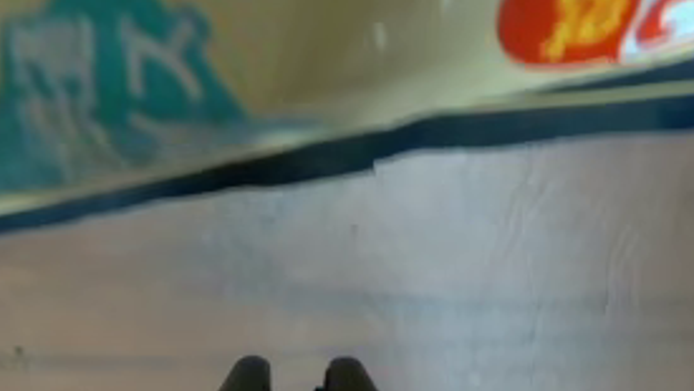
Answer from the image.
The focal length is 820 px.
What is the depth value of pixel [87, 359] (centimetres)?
Somewhere near 17 centimetres.
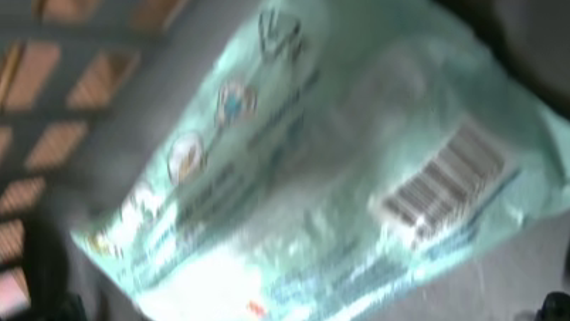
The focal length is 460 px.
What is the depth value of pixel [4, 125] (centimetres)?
Somewhere near 13 centimetres.
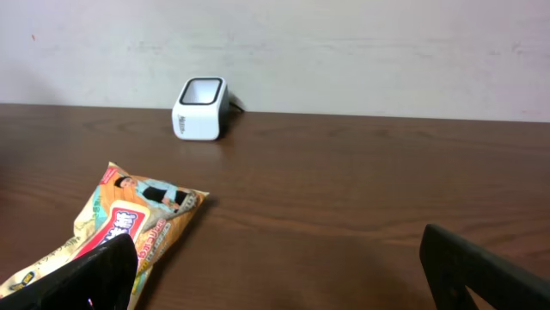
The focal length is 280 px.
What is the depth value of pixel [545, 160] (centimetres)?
Somewhere near 41 centimetres.
